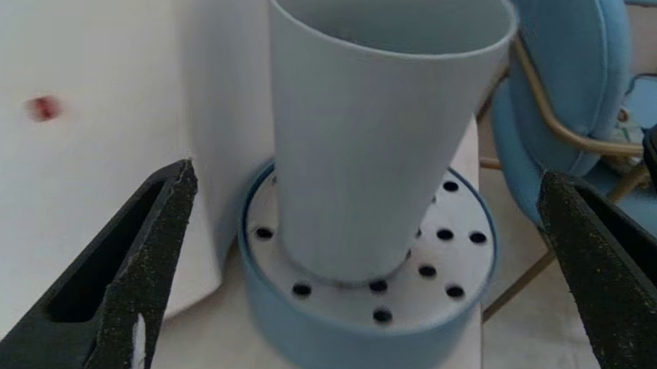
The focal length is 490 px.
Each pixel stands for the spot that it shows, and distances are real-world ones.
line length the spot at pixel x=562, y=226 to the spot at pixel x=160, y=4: 12.3 centimeters
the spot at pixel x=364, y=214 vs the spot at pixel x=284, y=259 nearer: The spot at pixel x=364, y=214
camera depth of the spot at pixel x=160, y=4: 14.2 centimeters
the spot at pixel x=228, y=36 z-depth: 18.4 centimeters
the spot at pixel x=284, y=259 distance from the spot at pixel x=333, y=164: 7.0 centimeters
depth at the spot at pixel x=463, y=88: 14.3 centimeters
